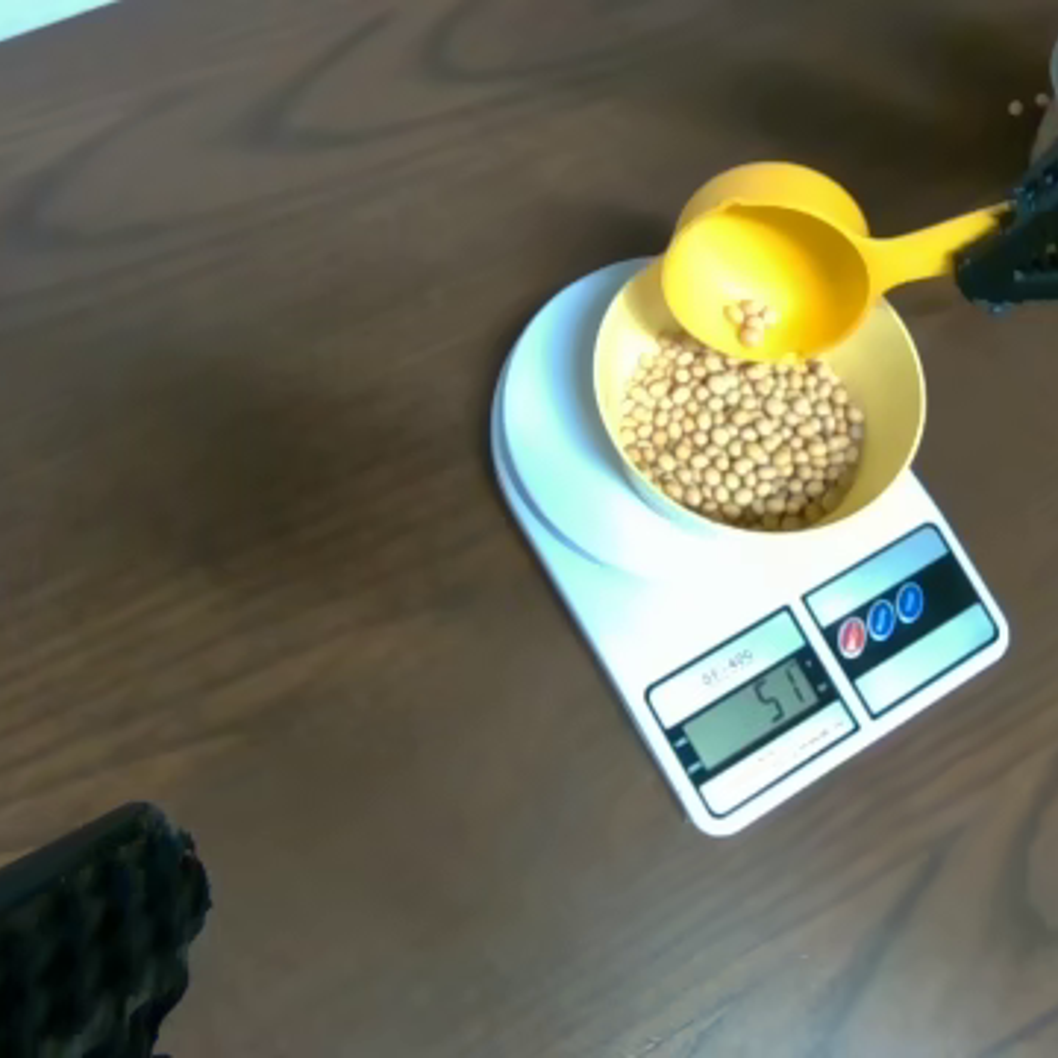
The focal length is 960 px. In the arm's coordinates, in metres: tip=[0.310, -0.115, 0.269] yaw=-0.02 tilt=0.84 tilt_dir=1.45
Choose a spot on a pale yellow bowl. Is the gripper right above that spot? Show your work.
Pale yellow bowl: at (886, 383)
Going straight down, the gripper lands at: (565, 898)
Gap right in the picture: about 0.112 m
Gap up in the picture: about 0.183 m
Picture right, in the arm's axes = (cos(yaw), sin(yaw)) = (cos(-0.02), sin(-0.02)) = (1.000, -0.020)
Picture up, in the arm's axes = (-sin(yaw), cos(yaw)) = (0.020, 1.000)
Move = gap right * picture right + gap up * picture up = 0.112 * (1.000, -0.020) + 0.183 * (0.020, 1.000) = (0.116, 0.181) m
Goal = tip + move = (0.310, -0.115) + (0.116, 0.181) = (0.426, 0.066) m
Length of the move = sqrt(0.116^2 + 0.181^2) = 0.215 m
Lined up (within 0.02 m)? 0.215 >= 0.02, so no
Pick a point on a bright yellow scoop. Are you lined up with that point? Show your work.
Bright yellow scoop: at (768, 263)
Going straight down, the gripper lands at: (565, 898)
Gap right in the picture: about 0.052 m
Gap up in the picture: about 0.186 m
Picture right, in the arm's axes = (cos(yaw), sin(yaw)) = (cos(-0.02), sin(-0.02)) = (1.000, -0.020)
Picture up, in the arm's axes = (-sin(yaw), cos(yaw)) = (0.020, 1.000)
Move = gap right * picture right + gap up * picture up = 0.052 * (1.000, -0.020) + 0.186 * (0.020, 1.000) = (0.056, 0.185) m
Goal = tip + move = (0.310, -0.115) + (0.056, 0.185) = (0.366, 0.070) m
Length of the move = sqrt(0.056^2 + 0.185^2) = 0.193 m
Lined up (within 0.02 m)? 0.193 >= 0.02, so no
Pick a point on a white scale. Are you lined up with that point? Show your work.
White scale: at (780, 692)
Going straight down, the gripper lands at: (565, 898)
Gap right in the picture: about 0.080 m
Gap up in the picture: about 0.076 m
Picture right, in the arm's axes = (cos(yaw), sin(yaw)) = (cos(-0.02), sin(-0.02)) = (1.000, -0.020)
Picture up, in the arm's axes = (-sin(yaw), cos(yaw)) = (0.020, 1.000)
Move = gap right * picture right + gap up * picture up = 0.080 * (1.000, -0.020) + 0.076 * (0.020, 1.000) = (0.082, 0.074) m
Goal = tip + move = (0.310, -0.115) + (0.082, 0.074) = (0.392, -0.041) m
Length of the move = sqrt(0.082^2 + 0.074^2) = 0.110 m
Lined up (within 0.02 m)? 0.110 >= 0.02, so no
